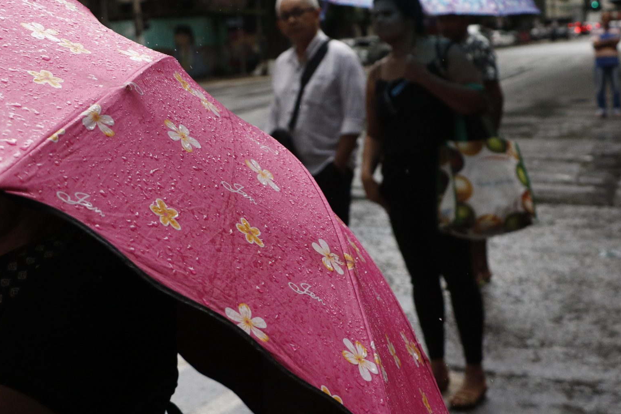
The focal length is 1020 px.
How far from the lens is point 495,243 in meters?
7.88

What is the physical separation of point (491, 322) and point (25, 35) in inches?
187

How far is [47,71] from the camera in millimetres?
1394

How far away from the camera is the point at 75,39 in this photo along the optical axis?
156 cm

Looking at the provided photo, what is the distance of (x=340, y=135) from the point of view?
5.39 m

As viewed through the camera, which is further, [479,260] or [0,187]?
[479,260]

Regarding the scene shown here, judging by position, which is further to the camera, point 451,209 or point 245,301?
point 451,209

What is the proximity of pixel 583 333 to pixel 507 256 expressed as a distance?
186 centimetres

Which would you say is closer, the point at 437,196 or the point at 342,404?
the point at 342,404

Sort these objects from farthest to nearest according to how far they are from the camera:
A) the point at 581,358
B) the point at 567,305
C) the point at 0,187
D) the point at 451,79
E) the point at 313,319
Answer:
1. the point at 567,305
2. the point at 581,358
3. the point at 451,79
4. the point at 313,319
5. the point at 0,187

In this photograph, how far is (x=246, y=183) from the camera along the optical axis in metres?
1.52

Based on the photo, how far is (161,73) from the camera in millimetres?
1548

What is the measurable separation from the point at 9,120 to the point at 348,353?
53cm

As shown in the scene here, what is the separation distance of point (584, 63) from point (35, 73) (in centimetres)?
3776

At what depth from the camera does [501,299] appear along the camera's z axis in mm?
6356

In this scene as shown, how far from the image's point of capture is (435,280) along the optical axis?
4484 mm

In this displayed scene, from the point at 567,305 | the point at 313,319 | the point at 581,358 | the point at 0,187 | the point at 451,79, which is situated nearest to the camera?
the point at 0,187

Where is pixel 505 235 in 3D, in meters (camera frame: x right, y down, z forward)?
(1.53, 0.22, 7.97)

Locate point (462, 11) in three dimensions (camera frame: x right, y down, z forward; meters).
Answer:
(0.80, -1.03, 5.37)

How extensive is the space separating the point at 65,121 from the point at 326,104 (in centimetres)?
417

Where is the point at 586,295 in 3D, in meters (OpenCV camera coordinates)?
(1.73, 0.55, 6.39)

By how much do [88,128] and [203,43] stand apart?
1691 mm

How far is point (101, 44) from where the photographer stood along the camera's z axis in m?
1.59
